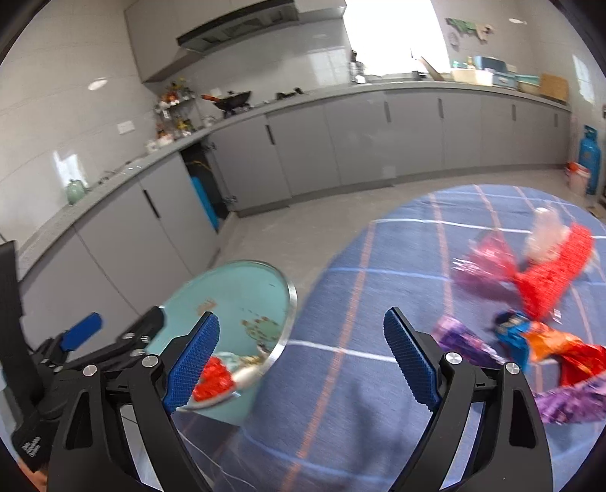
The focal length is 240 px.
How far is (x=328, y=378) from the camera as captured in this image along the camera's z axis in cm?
15.3

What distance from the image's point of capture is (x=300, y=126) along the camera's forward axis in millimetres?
1428

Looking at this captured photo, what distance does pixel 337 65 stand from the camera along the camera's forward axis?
1.571 meters

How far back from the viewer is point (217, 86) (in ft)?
5.461

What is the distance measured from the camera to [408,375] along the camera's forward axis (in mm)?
78

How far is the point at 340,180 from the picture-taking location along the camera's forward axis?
1666 millimetres

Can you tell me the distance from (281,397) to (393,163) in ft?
5.647

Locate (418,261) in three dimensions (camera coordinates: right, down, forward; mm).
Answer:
(121, 16, 227)

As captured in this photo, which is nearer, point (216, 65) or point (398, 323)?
point (398, 323)

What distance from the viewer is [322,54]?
4.959ft

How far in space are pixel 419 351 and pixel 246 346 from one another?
1.243 feet

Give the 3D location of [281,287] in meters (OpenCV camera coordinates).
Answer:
(-0.026, 0.051, 0.285)

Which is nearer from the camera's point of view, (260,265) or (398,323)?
(398,323)

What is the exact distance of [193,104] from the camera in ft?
5.729

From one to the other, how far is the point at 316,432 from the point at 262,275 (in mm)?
221

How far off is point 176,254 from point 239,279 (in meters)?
0.840

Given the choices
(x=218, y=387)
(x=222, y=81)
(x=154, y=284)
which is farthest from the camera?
(x=222, y=81)

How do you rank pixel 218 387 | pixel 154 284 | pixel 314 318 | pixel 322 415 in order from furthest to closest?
1. pixel 154 284
2. pixel 218 387
3. pixel 314 318
4. pixel 322 415

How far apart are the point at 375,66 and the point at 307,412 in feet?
7.525

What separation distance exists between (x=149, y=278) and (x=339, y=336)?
90.5 cm

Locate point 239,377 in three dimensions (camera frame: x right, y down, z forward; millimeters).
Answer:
(-90, 189, 294)

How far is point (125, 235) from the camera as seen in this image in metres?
0.706

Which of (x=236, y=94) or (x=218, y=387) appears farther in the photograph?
(x=236, y=94)
